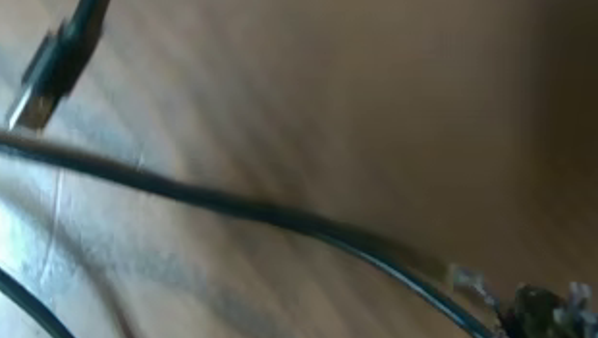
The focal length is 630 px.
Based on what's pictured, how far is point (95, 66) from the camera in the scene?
0.593ft

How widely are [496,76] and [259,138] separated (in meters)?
0.071

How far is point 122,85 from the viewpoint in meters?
0.182

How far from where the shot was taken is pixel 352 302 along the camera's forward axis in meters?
0.195

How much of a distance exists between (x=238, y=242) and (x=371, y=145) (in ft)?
0.160

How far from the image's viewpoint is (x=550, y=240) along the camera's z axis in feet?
0.661

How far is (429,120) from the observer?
195 mm

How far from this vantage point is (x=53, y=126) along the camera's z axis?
0.180 meters

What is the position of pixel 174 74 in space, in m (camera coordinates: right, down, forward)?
(-0.037, -0.028, 0.184)

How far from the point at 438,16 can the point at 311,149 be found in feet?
0.177

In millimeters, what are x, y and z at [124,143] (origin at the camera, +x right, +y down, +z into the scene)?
(-53, -7, 183)

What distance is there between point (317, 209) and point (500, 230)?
5.3cm

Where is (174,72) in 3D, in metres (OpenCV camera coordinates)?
(-0.037, -0.029, 0.184)

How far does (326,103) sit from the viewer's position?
19.1 centimetres

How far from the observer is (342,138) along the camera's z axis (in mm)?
192

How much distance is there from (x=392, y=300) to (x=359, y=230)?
2.3cm

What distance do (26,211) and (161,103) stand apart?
53 millimetres

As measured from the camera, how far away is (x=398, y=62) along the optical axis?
0.193 metres
